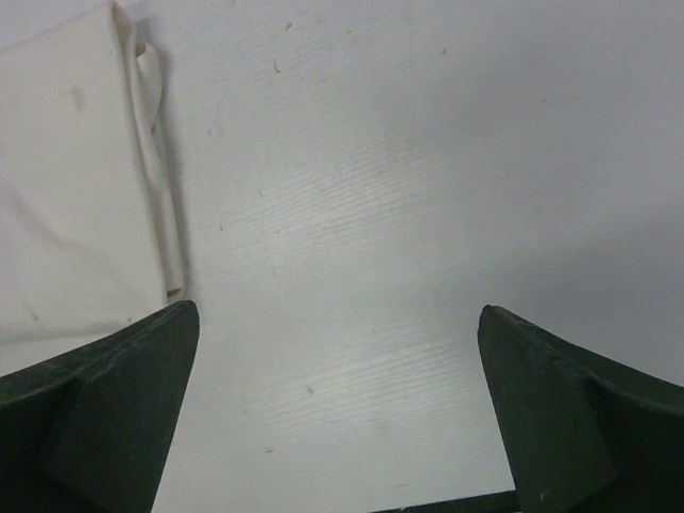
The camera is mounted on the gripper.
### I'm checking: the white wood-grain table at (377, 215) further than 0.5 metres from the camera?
no

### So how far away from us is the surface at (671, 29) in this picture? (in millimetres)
258 millimetres

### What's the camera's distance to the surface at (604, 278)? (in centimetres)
27.3 centimetres

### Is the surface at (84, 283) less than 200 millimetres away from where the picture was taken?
no

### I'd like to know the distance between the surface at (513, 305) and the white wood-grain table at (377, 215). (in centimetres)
10.2 centimetres

